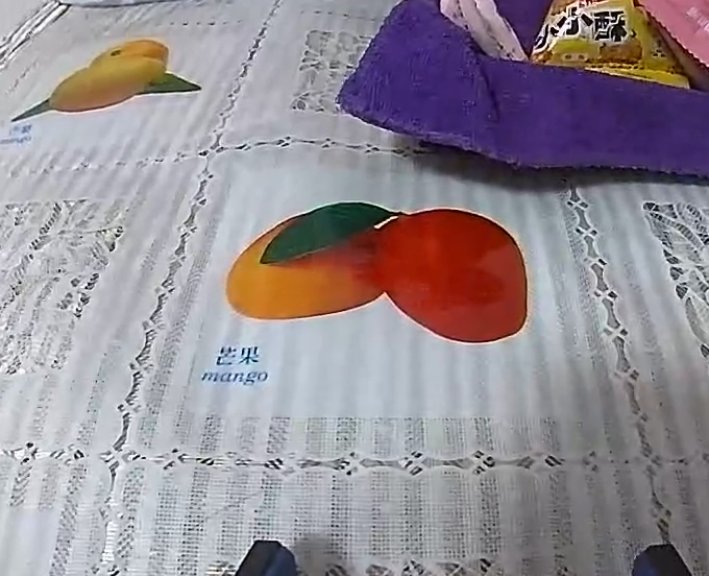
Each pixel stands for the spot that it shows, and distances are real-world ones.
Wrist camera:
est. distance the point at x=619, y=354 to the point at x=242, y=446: 0.10 meters.
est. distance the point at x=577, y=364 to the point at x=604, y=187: 0.08 meters.
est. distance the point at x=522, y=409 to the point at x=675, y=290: 0.07 meters.
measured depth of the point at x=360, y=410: 0.14 meters.
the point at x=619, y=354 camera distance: 0.15 meters.
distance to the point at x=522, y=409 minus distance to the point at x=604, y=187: -0.06 meters.
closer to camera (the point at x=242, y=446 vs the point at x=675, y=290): The point at x=242, y=446.
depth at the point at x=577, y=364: 0.15 meters.
